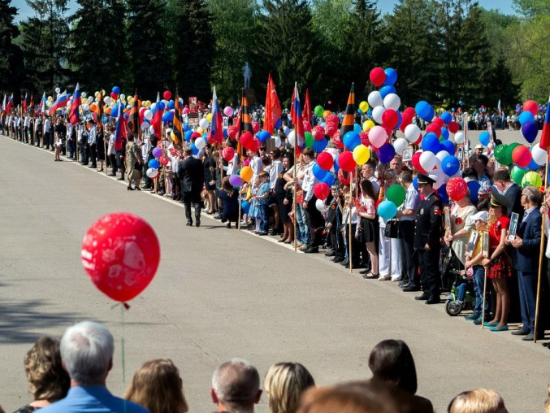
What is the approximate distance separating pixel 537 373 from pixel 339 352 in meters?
2.23

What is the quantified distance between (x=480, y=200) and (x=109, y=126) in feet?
78.1

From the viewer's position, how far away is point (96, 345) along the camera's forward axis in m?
4.42

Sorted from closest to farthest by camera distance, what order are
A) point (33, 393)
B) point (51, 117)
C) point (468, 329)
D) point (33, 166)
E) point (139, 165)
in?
point (33, 393), point (468, 329), point (139, 165), point (33, 166), point (51, 117)

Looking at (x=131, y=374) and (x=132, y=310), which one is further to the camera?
(x=132, y=310)

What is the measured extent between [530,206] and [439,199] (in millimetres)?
2310

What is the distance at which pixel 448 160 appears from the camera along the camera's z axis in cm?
1488

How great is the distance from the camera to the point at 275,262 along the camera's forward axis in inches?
683

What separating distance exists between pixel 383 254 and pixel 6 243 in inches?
313

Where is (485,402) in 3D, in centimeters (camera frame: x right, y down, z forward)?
(117, 108, 518)

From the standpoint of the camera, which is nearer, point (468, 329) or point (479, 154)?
point (468, 329)

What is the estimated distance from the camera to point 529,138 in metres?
18.1

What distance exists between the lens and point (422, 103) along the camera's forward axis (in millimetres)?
20302

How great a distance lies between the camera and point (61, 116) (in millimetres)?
44378

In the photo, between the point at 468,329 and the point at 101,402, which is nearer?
the point at 101,402

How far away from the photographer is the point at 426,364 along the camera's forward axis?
10505mm

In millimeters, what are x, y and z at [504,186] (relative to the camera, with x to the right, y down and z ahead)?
(3218, -280, 13024)

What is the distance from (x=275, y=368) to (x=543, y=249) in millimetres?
7461

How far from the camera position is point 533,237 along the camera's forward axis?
11.7 meters

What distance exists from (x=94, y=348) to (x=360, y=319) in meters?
8.71

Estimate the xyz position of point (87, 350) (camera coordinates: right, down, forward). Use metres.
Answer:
(-0.89, 0.69, 4.39)

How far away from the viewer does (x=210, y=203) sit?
80.9 feet

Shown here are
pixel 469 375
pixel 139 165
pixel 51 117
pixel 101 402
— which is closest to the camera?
pixel 101 402
